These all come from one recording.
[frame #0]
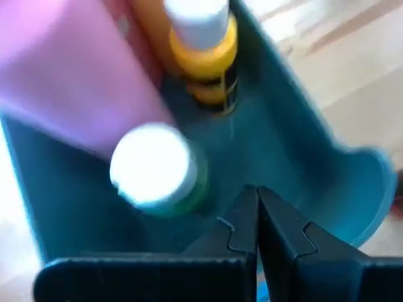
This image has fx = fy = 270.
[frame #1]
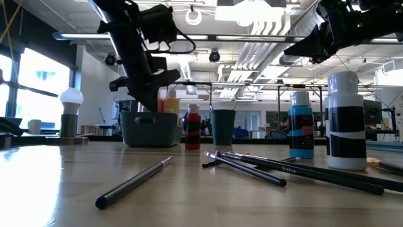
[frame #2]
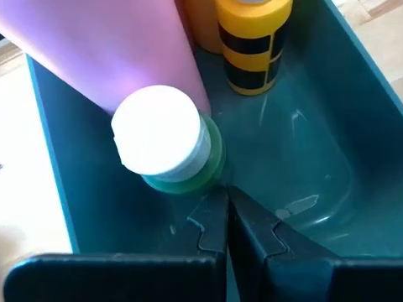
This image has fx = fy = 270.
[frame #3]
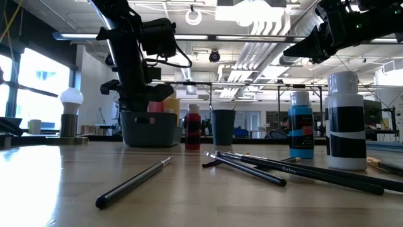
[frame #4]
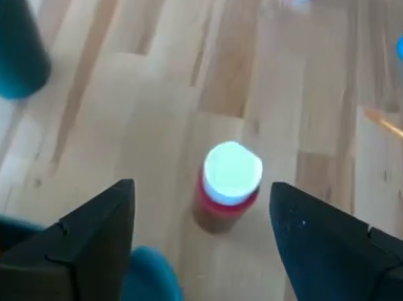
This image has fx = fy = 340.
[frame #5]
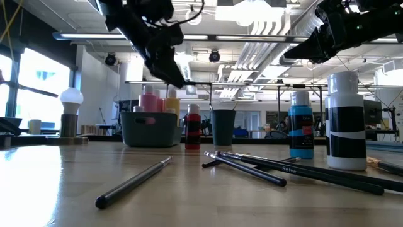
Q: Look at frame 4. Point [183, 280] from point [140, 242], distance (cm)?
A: Just about 3.9 cm.
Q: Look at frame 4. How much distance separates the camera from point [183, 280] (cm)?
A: Roughly 23.2 cm.
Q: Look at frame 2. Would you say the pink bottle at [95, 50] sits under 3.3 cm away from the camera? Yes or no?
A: No
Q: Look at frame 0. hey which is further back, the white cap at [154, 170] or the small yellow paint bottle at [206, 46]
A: Probably the small yellow paint bottle.
